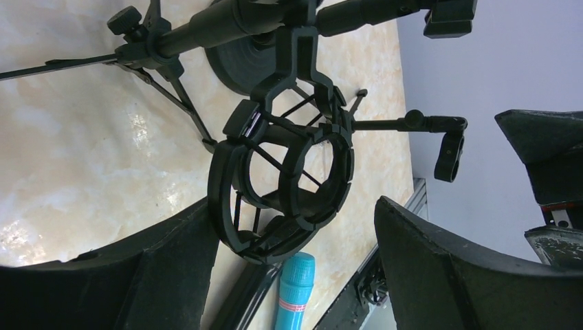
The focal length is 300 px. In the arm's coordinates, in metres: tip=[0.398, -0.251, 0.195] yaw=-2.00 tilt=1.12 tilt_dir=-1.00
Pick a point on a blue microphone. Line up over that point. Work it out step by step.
Blue microphone: pixel (295, 292)
Where the gripper would land: (150, 184)
Error right in the image ~ 0.173 m
Error up in the image ~ -0.148 m
Image right, in the arm's axes = (cos(yaw), sin(yaw)) = (cos(-2.00), sin(-2.00)) = (-0.416, -0.909)
Image up, in the arm's axes = (-sin(yaw), cos(yaw)) = (0.909, -0.416)
Move = error right * image right + error up * image up = 0.173 * (-0.416, -0.909) + (-0.148) * (0.909, -0.416) = (-0.206, -0.096) m
Target = tip + move = (0.398, -0.251) + (-0.206, -0.096) = (0.192, -0.347) m
Distance to move = sqrt((-0.206)**2 + (-0.096)**2) = 0.227 m
Lined up already (within 0.02 m)? 0.227 >= 0.02, so no
